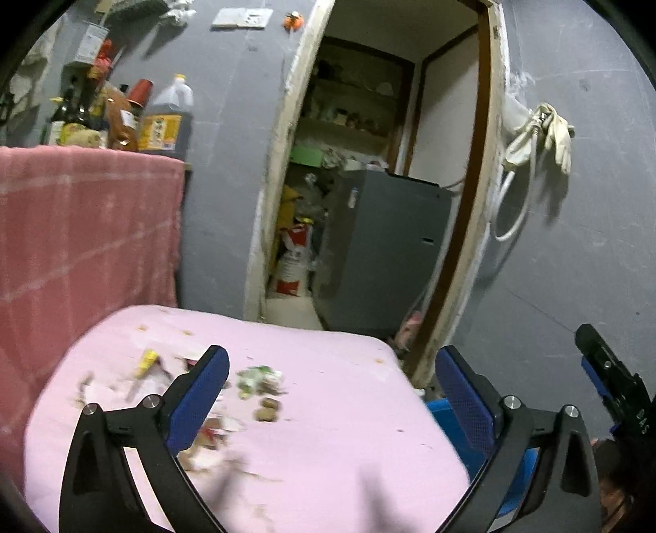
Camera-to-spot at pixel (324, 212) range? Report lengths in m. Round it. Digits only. 1.6
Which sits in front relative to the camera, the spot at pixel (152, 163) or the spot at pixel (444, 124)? spot at pixel (152, 163)
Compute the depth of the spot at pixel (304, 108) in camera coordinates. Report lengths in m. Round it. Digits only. 1.6
